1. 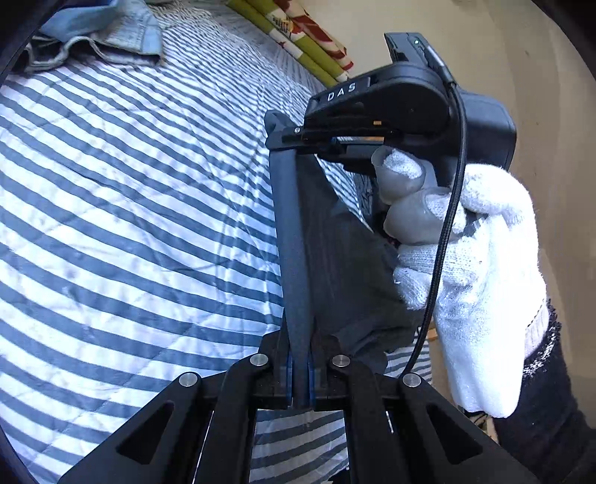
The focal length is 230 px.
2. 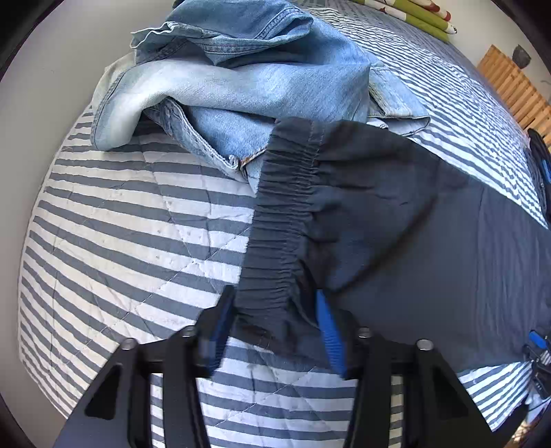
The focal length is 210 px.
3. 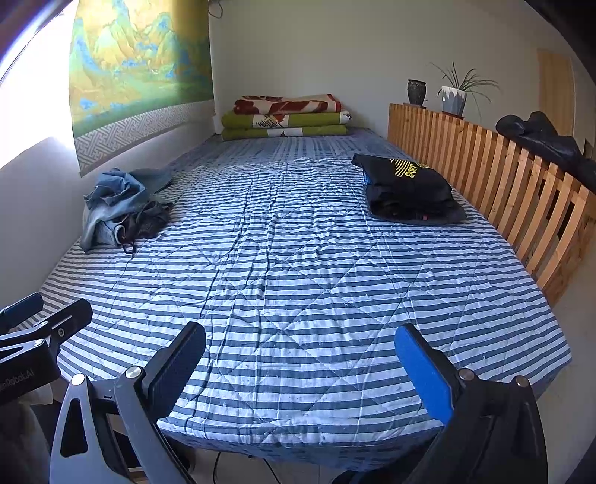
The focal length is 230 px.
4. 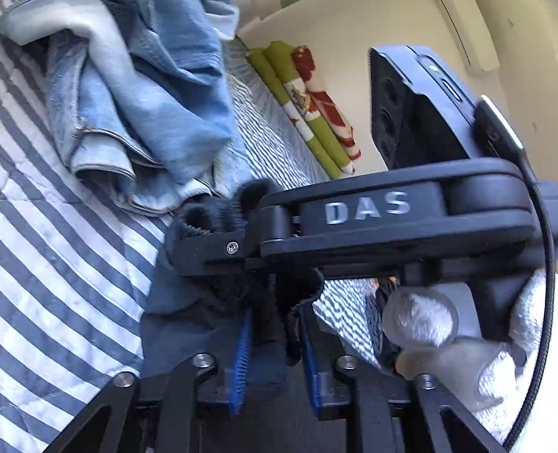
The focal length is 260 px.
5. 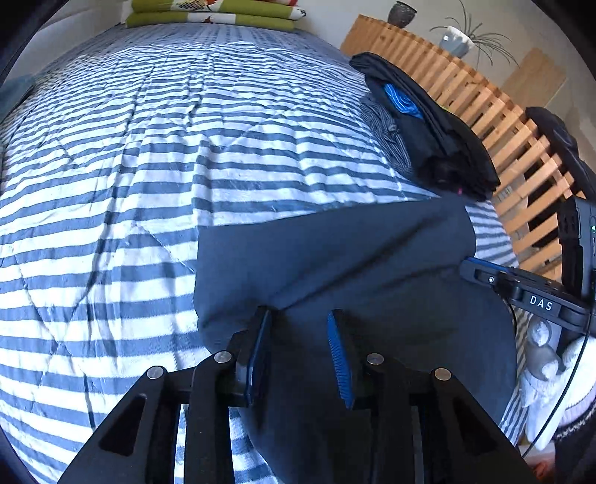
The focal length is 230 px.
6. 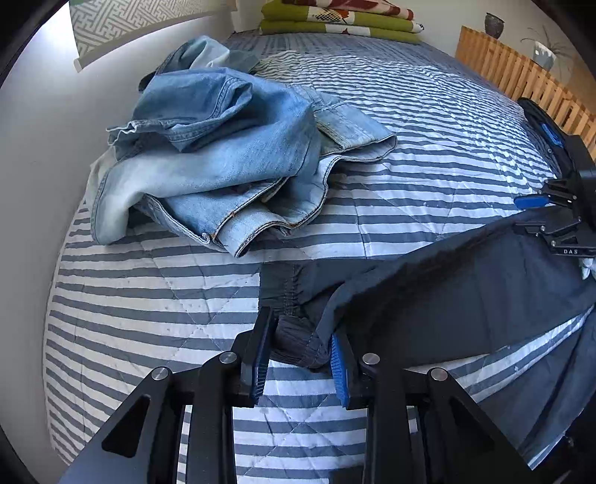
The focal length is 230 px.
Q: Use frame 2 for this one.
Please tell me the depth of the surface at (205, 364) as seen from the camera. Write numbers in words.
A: Six centimetres.
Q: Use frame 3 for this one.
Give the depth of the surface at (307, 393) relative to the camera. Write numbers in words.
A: Twenty-three centimetres.
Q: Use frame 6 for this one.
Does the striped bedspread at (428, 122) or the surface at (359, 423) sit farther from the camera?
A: The striped bedspread at (428, 122).
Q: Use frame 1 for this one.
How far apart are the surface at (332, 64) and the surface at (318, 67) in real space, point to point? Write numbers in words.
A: Ten centimetres.
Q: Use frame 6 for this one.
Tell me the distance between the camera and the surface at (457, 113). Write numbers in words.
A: Thirty-two centimetres.
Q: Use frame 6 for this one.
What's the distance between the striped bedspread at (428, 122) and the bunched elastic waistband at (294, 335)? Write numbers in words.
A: Thirty-nine centimetres.
